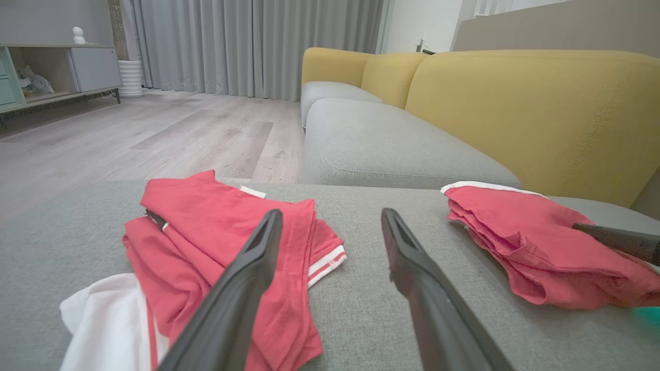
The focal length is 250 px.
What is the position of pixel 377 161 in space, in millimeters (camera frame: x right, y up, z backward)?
(115, 86, -608)

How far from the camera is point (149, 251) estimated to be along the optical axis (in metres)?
0.178

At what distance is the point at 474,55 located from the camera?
41.15 inches

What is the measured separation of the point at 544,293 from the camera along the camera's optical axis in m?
0.199

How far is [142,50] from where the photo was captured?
295.8 centimetres

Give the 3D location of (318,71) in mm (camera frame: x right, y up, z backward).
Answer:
(-114, 1285, -2575)

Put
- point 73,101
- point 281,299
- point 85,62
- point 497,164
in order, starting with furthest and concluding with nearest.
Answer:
point 73,101
point 85,62
point 497,164
point 281,299

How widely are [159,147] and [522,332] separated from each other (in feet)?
5.770

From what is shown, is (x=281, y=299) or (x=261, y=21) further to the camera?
(x=261, y=21)

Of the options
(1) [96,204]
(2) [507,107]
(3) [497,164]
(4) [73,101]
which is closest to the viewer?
(1) [96,204]

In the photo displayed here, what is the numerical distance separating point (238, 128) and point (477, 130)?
164.1cm

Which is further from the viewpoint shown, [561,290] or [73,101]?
[73,101]

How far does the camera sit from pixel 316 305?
19.0 cm

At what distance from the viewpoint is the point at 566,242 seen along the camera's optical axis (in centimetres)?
21.7

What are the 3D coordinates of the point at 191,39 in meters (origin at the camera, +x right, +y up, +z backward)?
(-1.692, 1.919, -2.988)

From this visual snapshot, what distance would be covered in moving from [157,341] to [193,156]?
1435 mm

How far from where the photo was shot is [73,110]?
1.954 metres

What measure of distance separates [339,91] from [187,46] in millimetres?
2400

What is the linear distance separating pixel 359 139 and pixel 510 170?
48.5 centimetres

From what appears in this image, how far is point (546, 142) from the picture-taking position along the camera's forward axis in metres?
0.662

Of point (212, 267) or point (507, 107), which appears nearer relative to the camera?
point (212, 267)

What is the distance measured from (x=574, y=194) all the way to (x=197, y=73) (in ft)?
12.400

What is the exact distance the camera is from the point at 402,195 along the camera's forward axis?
1.246 ft
